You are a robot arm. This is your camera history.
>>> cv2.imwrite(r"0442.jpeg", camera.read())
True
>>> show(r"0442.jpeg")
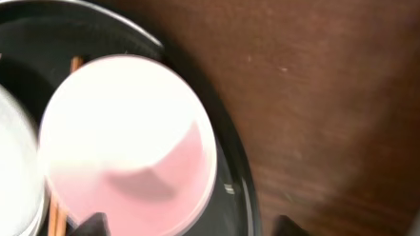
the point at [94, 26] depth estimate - 236mm
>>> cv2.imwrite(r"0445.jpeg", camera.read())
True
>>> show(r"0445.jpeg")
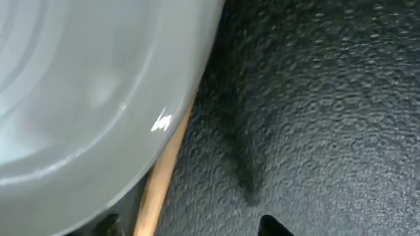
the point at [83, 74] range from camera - 86mm
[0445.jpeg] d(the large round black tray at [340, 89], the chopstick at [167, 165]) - 56mm
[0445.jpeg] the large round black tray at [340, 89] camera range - 90mm
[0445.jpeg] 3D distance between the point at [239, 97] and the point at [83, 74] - 46mm
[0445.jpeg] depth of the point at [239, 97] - 91mm
